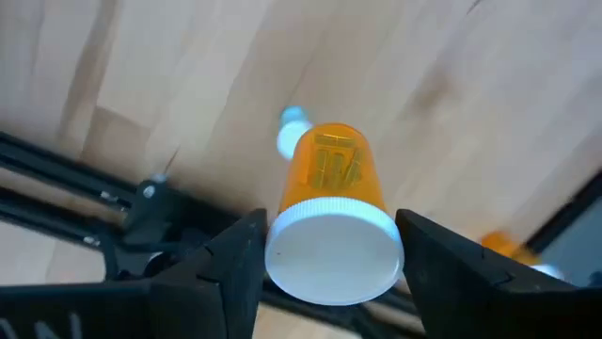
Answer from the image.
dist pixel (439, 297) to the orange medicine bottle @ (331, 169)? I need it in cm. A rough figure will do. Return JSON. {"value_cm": 5}
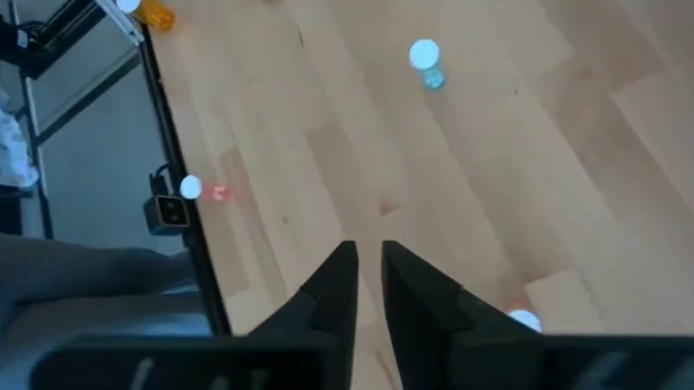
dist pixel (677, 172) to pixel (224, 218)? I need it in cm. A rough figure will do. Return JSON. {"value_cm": 47}
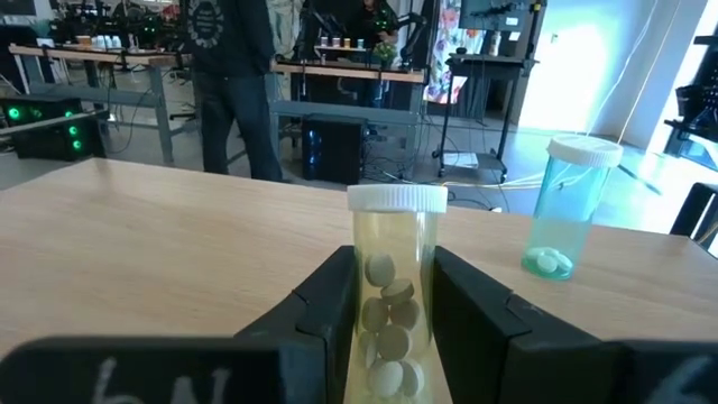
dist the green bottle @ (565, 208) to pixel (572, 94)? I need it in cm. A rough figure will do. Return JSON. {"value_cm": 506}
